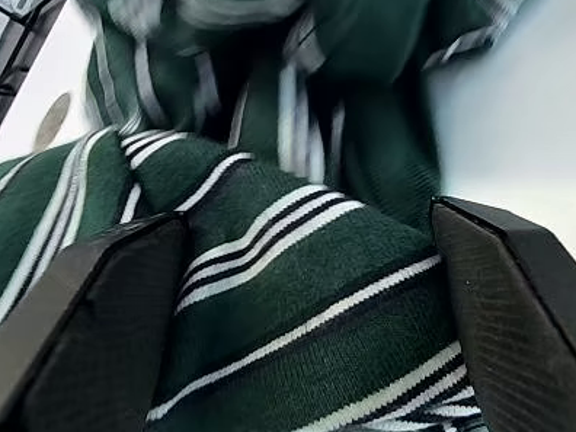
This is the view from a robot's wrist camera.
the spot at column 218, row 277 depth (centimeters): 9
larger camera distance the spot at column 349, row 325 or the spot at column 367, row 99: spot at column 367, row 99
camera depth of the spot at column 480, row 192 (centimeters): 12
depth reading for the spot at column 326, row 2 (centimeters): 12
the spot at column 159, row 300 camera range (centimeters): 9
